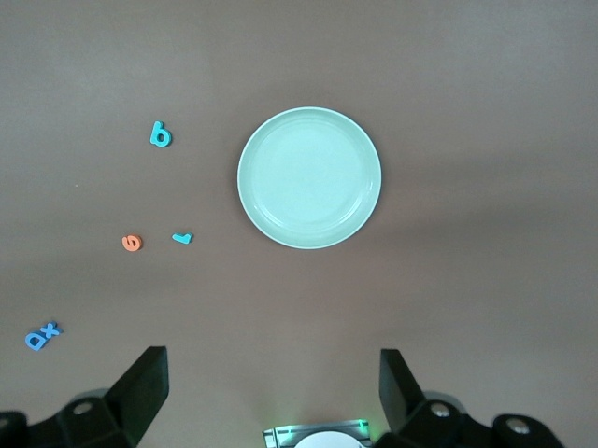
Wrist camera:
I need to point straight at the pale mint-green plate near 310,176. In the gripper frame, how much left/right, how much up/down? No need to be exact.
Move 0.03 m right and 0.09 m up.
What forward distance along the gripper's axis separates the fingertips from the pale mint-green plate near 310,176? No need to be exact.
0.37 m more.
